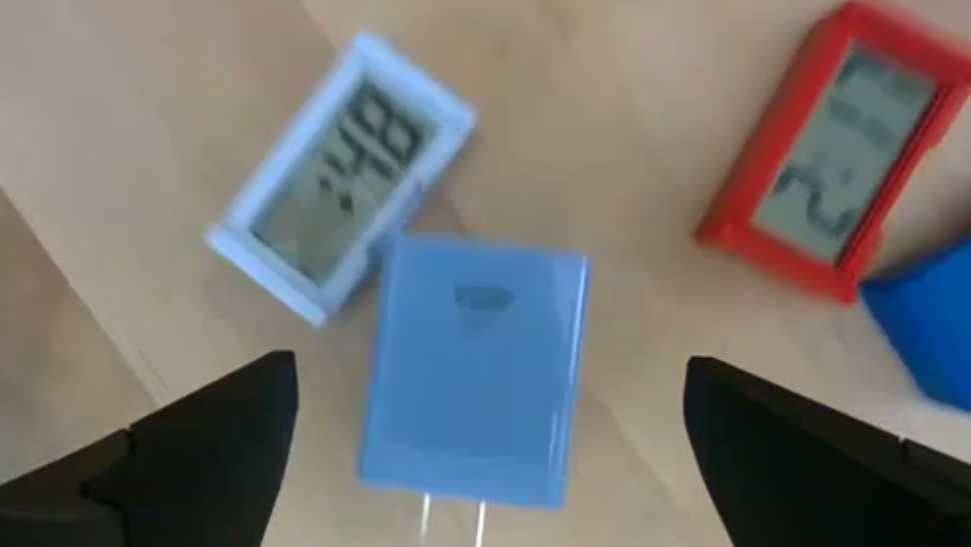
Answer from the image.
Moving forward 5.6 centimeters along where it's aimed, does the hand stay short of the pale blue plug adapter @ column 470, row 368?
Nope.
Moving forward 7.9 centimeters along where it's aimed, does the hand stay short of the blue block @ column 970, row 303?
Nope.
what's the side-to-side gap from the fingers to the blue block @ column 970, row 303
110 millimeters right.
